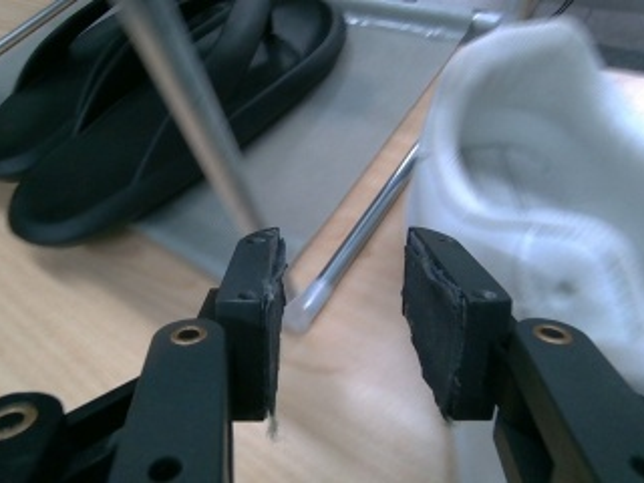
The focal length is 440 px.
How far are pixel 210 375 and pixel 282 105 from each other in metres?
0.26

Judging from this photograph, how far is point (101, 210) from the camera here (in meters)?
0.24

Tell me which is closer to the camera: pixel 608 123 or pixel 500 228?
pixel 500 228

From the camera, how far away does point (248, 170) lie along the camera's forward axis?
0.930 ft

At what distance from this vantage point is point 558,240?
111 millimetres

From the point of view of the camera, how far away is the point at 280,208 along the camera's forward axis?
261mm

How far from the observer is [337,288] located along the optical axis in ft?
0.75

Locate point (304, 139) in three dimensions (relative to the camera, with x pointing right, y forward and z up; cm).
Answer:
(-1.2, 28.9, 6.7)

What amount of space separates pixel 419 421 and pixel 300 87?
22.4cm

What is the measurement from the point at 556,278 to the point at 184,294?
19.2cm

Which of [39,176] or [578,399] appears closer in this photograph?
[578,399]

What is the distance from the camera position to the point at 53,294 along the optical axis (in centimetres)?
26.1

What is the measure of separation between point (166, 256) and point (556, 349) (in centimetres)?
23.5

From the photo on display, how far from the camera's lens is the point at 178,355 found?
0.213ft

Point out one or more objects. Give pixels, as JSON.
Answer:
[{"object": "sneaker", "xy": [578, 202]}, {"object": "sandals", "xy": [155, 111]}]

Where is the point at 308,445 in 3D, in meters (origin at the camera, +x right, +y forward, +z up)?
(-0.006, 0.190, -0.089)

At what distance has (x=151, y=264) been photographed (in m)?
0.26
